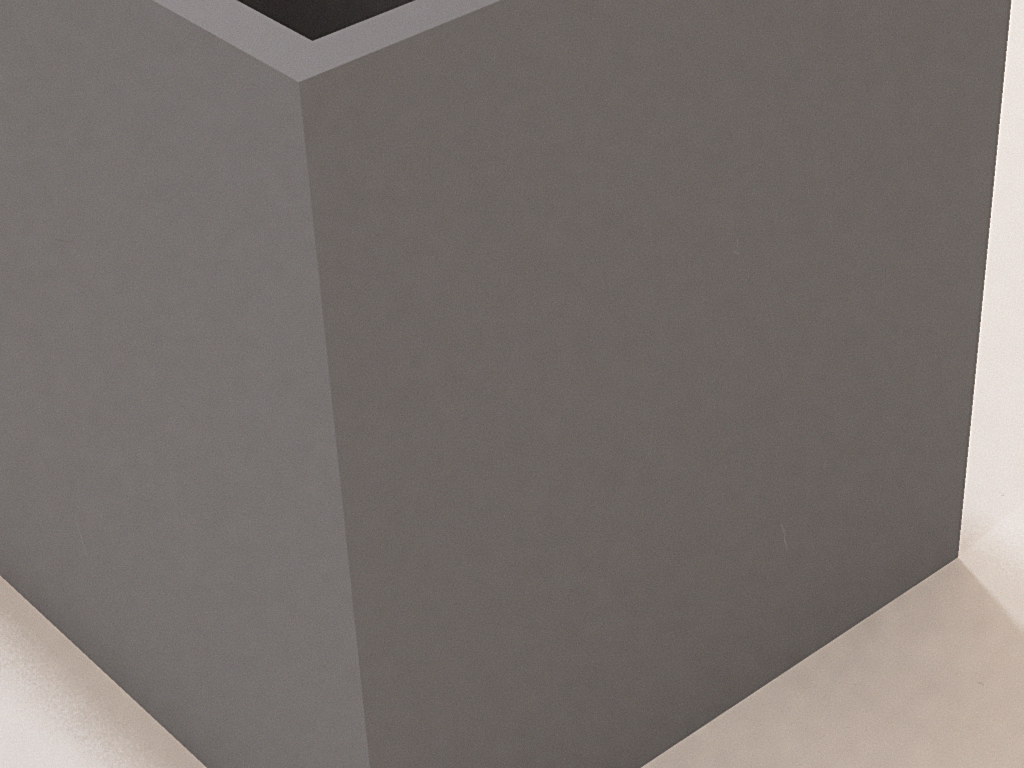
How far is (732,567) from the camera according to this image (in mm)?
552

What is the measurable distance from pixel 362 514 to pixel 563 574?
69mm

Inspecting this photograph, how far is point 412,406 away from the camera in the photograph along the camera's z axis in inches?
17.73

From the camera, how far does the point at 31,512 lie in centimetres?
59.3

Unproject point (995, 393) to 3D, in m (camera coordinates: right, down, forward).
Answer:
(0.147, 0.003, 0.687)

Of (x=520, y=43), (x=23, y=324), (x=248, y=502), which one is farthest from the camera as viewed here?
(x=23, y=324)

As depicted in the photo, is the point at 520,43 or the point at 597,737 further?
the point at 597,737

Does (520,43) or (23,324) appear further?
(23,324)

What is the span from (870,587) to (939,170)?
0.399 feet

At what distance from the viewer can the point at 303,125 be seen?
15.75 inches

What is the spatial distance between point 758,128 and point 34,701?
0.248 meters

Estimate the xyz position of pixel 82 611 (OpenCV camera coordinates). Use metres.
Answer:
(-0.113, 0.060, 0.593)

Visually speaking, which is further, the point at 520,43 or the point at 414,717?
the point at 414,717

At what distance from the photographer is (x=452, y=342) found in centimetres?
45.0

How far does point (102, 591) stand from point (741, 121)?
0.210m

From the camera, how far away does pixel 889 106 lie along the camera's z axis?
514 millimetres

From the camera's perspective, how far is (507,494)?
482 mm

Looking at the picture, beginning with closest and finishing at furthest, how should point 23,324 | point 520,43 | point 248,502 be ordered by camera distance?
1. point 520,43
2. point 248,502
3. point 23,324

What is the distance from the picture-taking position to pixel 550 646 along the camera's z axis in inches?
20.30

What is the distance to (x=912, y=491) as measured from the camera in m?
0.593

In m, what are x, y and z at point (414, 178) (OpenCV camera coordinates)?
(-0.018, -0.039, 0.424)

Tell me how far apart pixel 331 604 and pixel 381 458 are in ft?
0.129

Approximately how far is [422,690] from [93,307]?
113 millimetres
